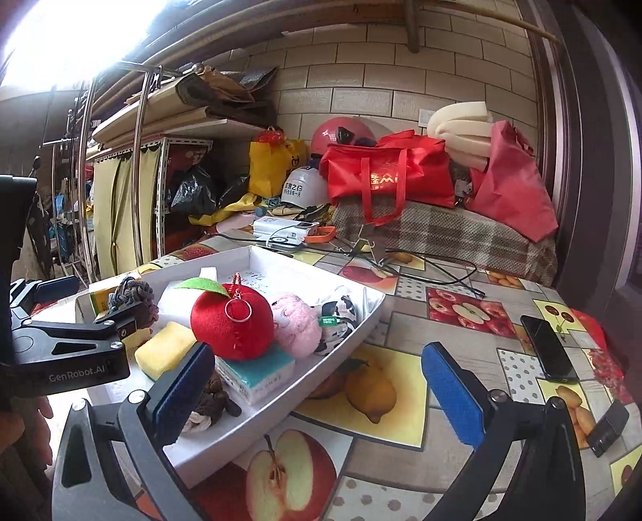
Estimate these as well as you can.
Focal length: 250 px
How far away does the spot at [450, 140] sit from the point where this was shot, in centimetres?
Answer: 60.9 centimetres.
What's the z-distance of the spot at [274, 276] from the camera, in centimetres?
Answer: 37.4 centimetres.
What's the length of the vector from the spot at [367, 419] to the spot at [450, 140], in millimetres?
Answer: 778 millimetres.
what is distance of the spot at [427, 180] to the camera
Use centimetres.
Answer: 59.4 centimetres.
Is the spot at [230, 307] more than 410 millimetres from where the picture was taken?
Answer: No.
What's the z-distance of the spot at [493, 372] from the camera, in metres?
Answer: 0.214 metres.
